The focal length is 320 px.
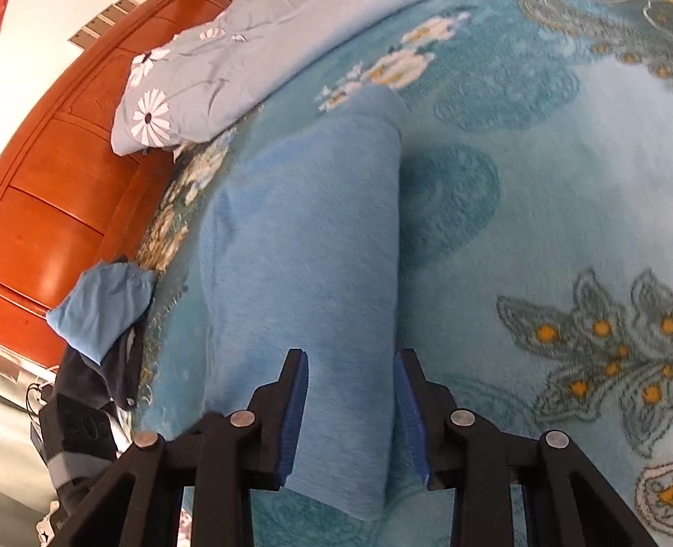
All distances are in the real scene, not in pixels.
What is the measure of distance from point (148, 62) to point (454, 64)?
35.93 inches

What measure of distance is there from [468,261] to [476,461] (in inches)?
4.21

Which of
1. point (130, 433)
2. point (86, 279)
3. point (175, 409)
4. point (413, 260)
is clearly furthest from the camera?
point (86, 279)

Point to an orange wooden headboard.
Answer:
(57,209)

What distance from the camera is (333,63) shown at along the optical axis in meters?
0.426

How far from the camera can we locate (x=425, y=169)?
197mm

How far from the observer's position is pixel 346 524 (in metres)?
0.130

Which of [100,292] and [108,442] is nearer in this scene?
[108,442]

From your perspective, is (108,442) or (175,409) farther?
(175,409)

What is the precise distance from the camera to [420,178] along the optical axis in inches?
7.71

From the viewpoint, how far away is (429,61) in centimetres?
25.6

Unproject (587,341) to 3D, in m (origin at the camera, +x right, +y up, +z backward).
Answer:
(0.098, -0.027, -0.095)

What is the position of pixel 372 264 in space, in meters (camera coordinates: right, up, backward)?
(0.018, 0.005, -0.155)

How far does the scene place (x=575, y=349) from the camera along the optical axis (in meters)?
0.097

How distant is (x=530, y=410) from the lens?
0.332 ft

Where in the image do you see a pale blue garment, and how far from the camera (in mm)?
(99, 309), 450 mm

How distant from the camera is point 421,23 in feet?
0.994

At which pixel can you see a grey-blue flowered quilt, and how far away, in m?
[298, 36], 0.478 m

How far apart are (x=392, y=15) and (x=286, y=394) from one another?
1.735ft

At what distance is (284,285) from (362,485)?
0.106 m
